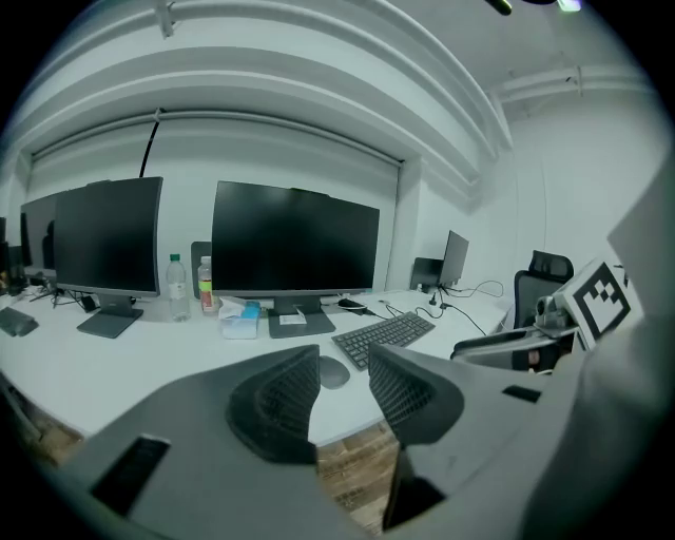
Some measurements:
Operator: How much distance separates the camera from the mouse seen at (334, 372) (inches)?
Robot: 12
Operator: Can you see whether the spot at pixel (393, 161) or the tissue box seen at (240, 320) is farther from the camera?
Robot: spot at pixel (393, 161)
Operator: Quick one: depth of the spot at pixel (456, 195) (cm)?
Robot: 130
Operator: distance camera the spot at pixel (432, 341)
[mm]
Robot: 477
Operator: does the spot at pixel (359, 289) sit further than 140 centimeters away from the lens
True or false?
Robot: False
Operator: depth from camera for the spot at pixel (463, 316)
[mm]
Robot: 687
